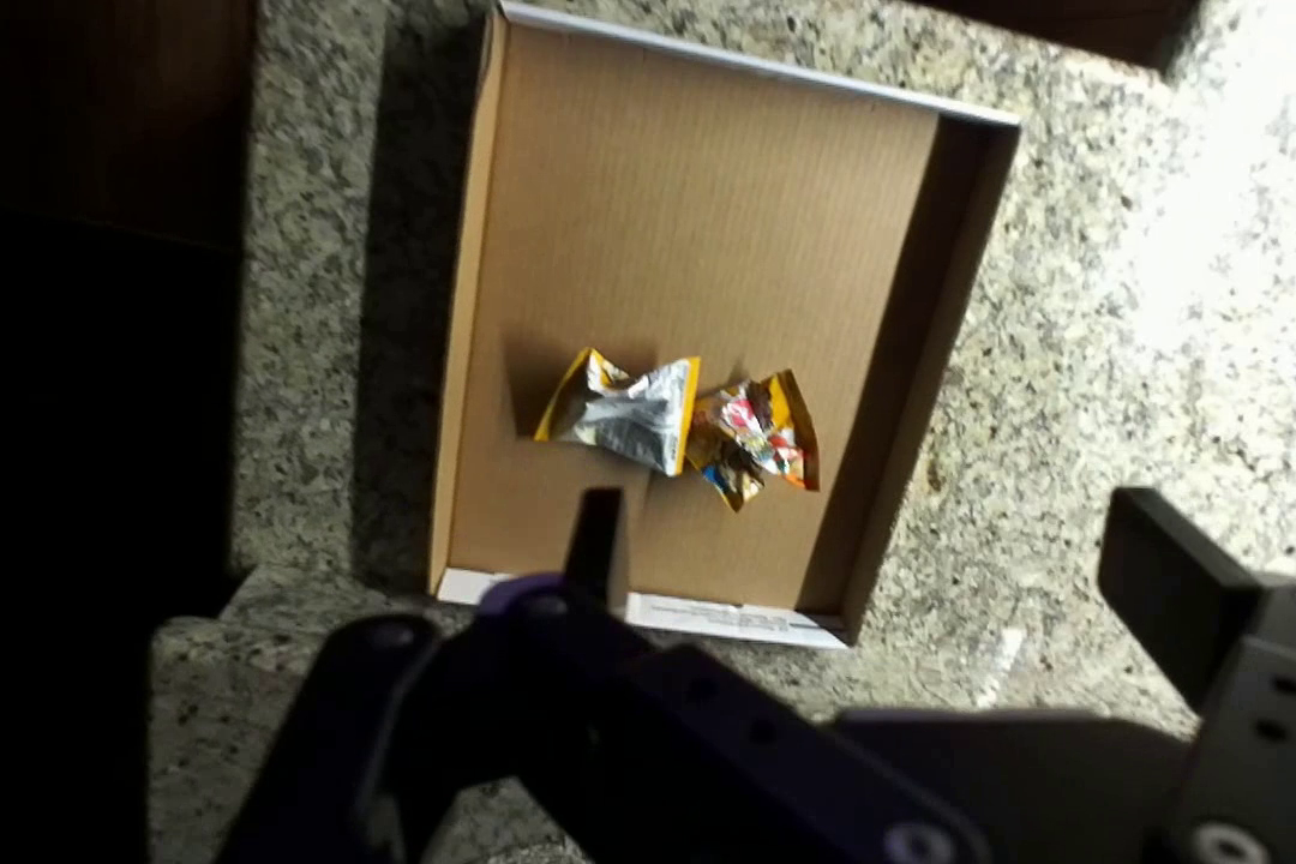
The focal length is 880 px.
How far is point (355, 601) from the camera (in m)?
0.645
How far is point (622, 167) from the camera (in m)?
0.566
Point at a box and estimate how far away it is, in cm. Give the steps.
Position in the image: (730, 205)
Opposite edges: (454, 295), (932, 403)
Span in the image = √((932 - 454)² + (403 - 295)²) = 490 px
Physical span ≈ 33.9 cm
Distance = focal length · physical span / span in the image = 880 · 33.9 / 490 = 60.9 cm
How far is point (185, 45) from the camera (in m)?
1.403
